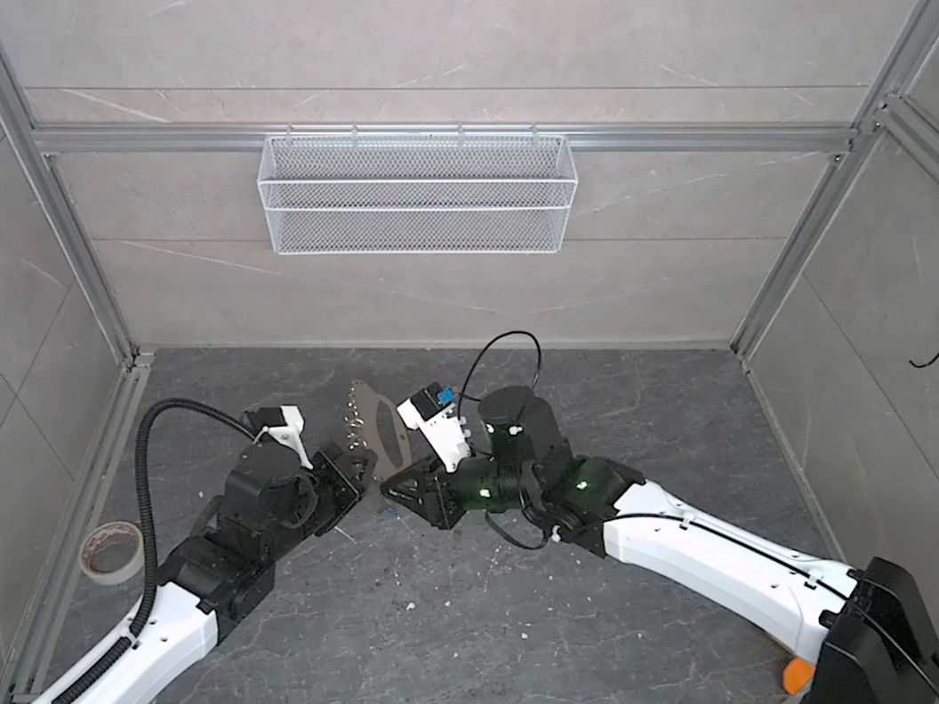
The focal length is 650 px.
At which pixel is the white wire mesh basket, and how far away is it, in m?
(483, 201), 0.897 m
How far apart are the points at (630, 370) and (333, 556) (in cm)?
64.4
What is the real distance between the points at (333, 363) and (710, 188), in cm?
69.2
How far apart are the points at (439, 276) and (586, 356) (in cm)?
32.0
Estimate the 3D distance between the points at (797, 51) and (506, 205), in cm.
42.8
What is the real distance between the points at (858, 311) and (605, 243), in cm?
38.7
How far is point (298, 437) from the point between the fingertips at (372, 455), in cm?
10.2
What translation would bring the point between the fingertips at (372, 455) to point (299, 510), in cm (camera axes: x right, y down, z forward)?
-6.0, 3.9, -16.2
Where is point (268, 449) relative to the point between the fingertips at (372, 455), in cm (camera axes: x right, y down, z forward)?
-8.6, -2.0, -17.6
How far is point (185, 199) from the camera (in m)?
1.024
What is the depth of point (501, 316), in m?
1.208
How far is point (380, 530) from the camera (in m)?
0.987
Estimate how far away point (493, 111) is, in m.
0.916
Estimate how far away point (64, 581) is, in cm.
95.9
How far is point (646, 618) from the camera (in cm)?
90.1
